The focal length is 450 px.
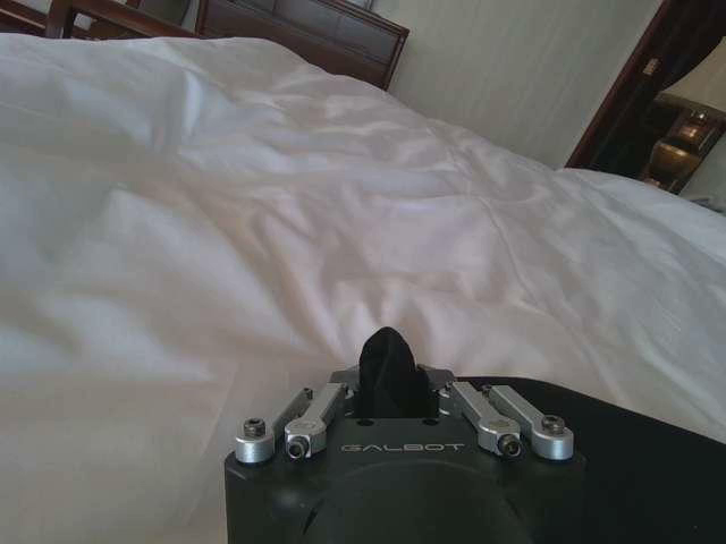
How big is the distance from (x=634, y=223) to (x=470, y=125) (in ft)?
8.78

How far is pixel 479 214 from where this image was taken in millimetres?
468

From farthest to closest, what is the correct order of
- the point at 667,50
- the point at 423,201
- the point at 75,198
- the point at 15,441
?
the point at 667,50
the point at 423,201
the point at 75,198
the point at 15,441

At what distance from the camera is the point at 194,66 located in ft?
1.70

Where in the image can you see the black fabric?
(613, 421)

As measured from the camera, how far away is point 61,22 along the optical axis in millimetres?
1183

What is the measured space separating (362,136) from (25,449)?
1.848 ft

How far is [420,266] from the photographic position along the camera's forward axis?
340 millimetres

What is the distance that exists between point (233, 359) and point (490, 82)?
11.354 ft

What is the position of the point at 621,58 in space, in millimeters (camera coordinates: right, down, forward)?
(1808, -1558, 3138)

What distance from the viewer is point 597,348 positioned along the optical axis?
0.29m

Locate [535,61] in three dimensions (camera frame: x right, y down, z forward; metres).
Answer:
(1.200, -1.525, 3.125)

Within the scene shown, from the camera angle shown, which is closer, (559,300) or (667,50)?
(559,300)

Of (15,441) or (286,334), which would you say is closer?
(15,441)

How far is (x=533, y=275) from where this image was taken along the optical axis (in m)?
0.39

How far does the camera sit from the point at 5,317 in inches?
6.40

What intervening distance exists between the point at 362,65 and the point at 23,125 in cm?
268.9

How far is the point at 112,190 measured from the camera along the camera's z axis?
252mm
